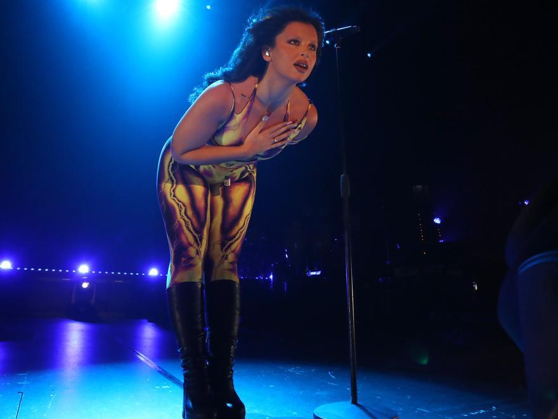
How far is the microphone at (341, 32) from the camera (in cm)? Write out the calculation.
Edges: (324, 35), (359, 29)
Real size across the line of sight: about 17.8 cm
Size in pixels = sqrt((359 - 324)^2 + (35 - 29)^2) = 36 px
Focal length: about 340 px
Distance from the camera = focal length * real size / size in pixels = 340 * 17.8 / 36 = 168.1 cm
